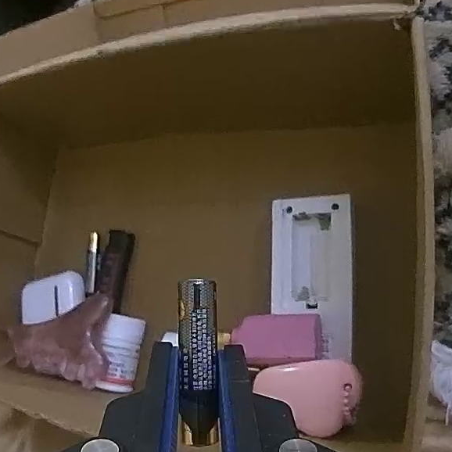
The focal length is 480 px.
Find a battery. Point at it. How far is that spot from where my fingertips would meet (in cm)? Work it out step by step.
Where the fingertips would meet: pixel (203, 371), depth ~ 12.9 cm
Battery: pixel (197, 346), depth ~ 12.1 cm
Forward = object depth - fingertip depth = 12.1 - 12.9 = -0.8 cm
Right of the fingertips ~ -0.2 cm
Down from the fingertips ~ -0.9 cm
Straight-line distance = sqrt(forward**2 + right**2 + down**2) = sqrt((-0.8)**2 + (-0.2)**2 + (-0.9)**2) = 1.2 cm
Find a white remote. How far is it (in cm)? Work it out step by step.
Pixel: (313, 260)
Edge pixels: (271, 277), (353, 277)
Span in pixels = 353 - 271 = 82 px
Actual span ~ 4.4 cm
Depth = focal length * actual span / span in pixels = 480 * 4.4 / 82 = 25.8 cm
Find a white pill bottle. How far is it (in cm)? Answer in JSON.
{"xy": [121, 353], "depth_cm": 28.8}
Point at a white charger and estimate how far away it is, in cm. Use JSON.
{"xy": [51, 303], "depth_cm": 32.1}
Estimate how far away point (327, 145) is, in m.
0.284
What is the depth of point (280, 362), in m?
0.232
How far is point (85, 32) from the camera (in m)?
0.413
